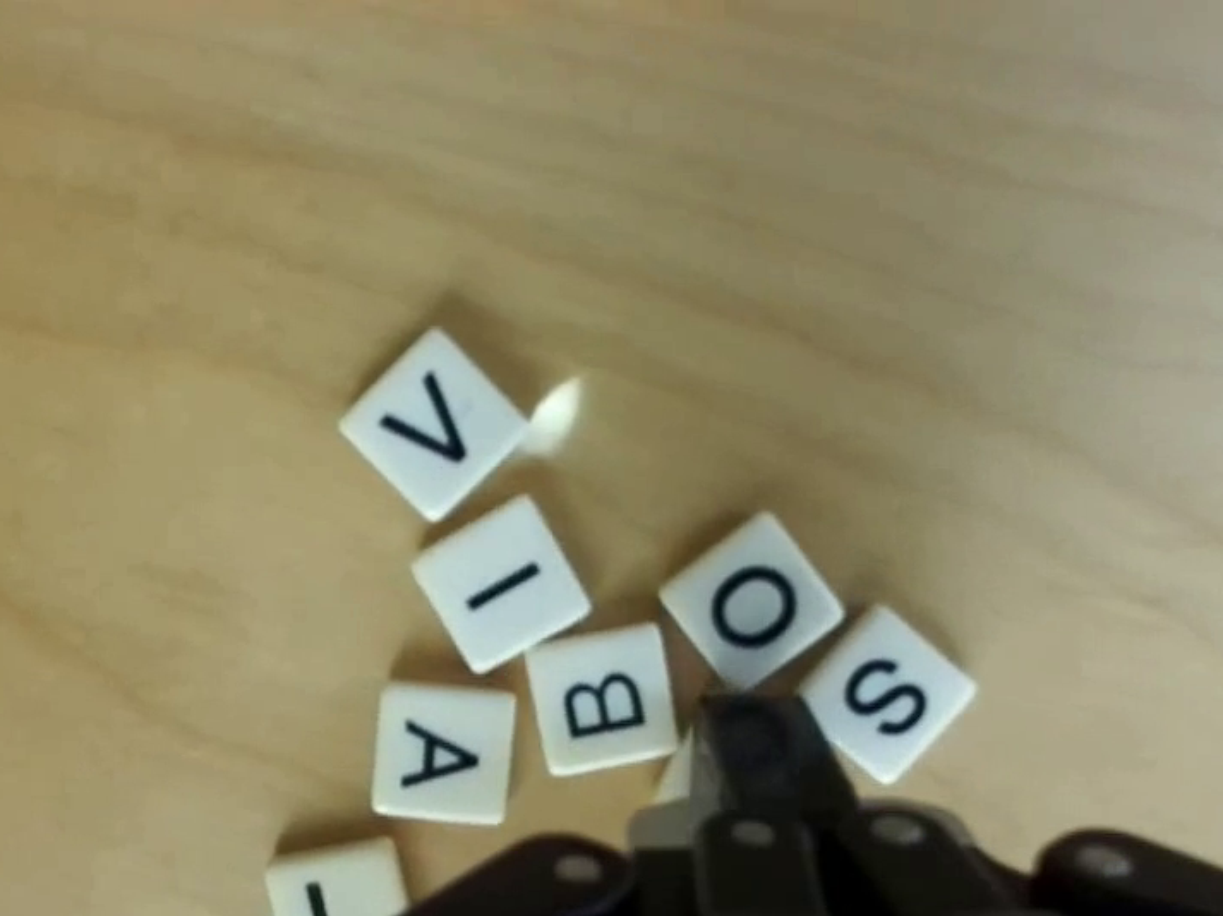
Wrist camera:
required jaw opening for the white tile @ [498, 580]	1.9 cm.
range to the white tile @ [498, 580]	16.9 cm.
